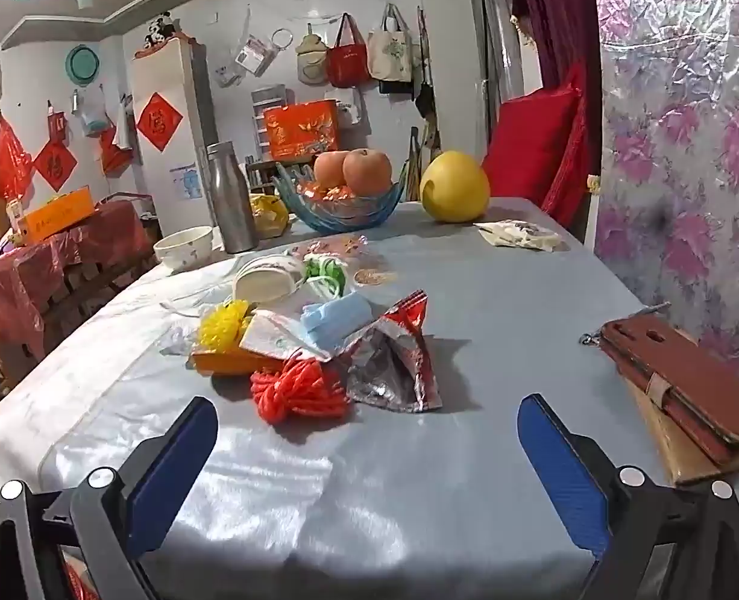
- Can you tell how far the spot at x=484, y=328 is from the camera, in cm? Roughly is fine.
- Its depth is about 36 cm.
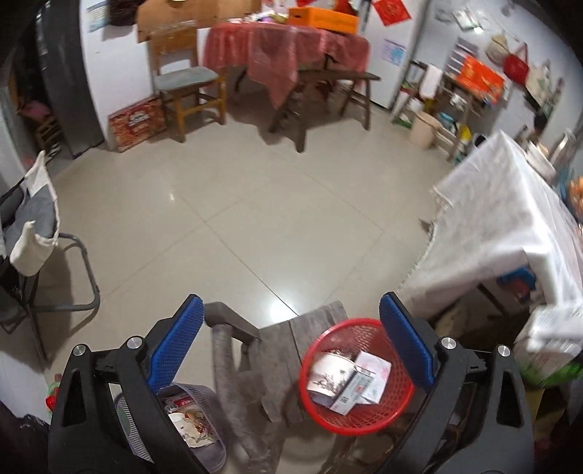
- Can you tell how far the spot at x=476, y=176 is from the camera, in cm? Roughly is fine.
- Its depth is about 65 cm.
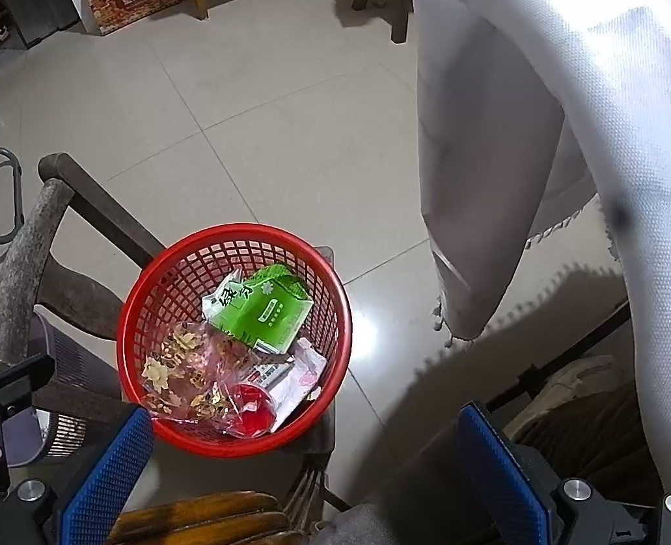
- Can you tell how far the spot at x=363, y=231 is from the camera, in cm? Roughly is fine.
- Its depth is about 87 cm.
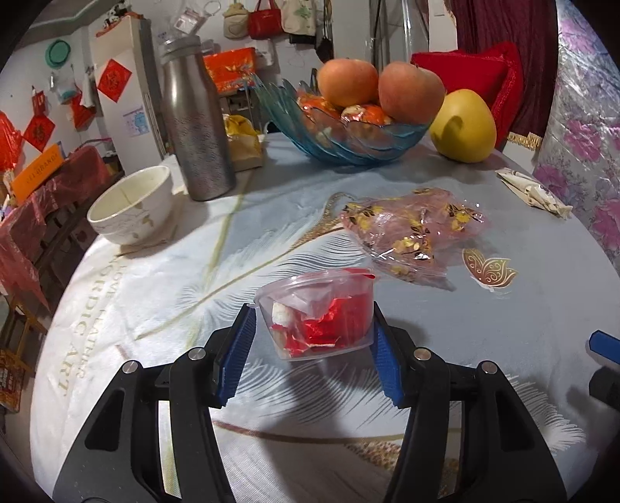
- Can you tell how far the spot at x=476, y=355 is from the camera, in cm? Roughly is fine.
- Its depth is about 12 cm.
